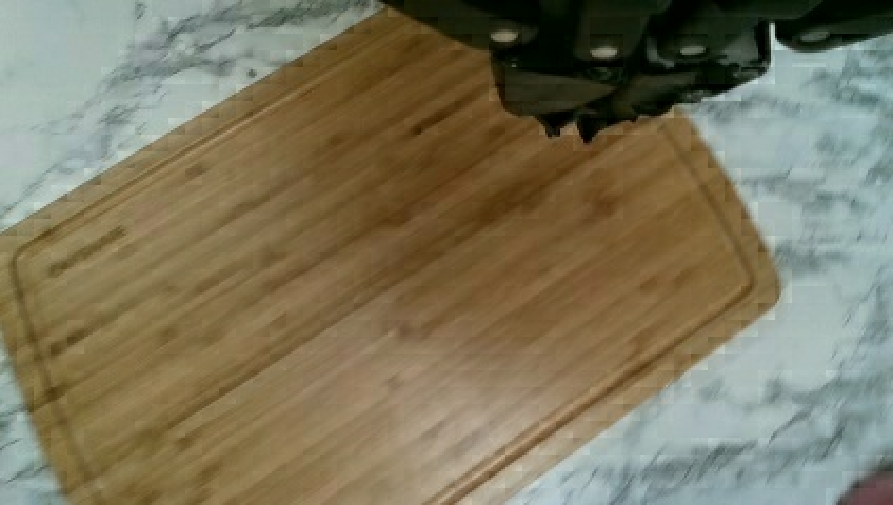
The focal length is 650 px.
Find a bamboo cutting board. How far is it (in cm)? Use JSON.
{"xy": [359, 299], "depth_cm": 38.6}
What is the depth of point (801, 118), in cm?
43.0
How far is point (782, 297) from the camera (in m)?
0.403
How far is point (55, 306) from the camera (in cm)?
38.7
